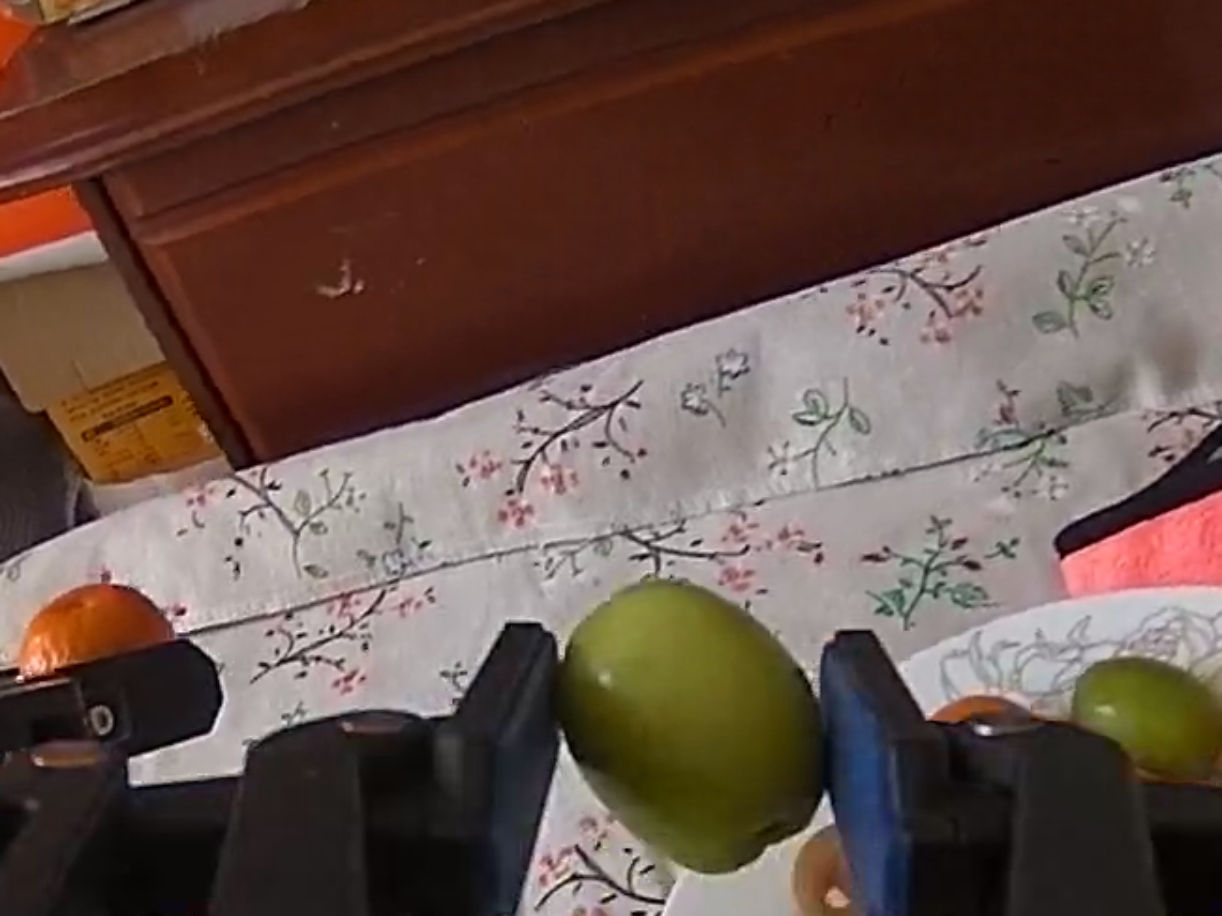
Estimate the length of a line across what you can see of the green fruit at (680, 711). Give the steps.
Actual size ≈ 2.9 cm
Edge pixels: (589, 614), (795, 833)
Size in the image = sqrt((795 - 589)^2 + (833 - 614)^2) = 301 px
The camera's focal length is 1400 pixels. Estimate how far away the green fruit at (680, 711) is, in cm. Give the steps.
Distance from the camera = focal length * actual size / size in the image = 1400 * 2.9 / 301 = 13.5 cm
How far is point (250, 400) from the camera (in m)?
0.47
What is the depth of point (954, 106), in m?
0.42
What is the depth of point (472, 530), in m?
0.43
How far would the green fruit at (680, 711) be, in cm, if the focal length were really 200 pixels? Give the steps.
Distance from the camera = focal length * actual size / size in the image = 200 * 2.9 / 301 = 1.9 cm
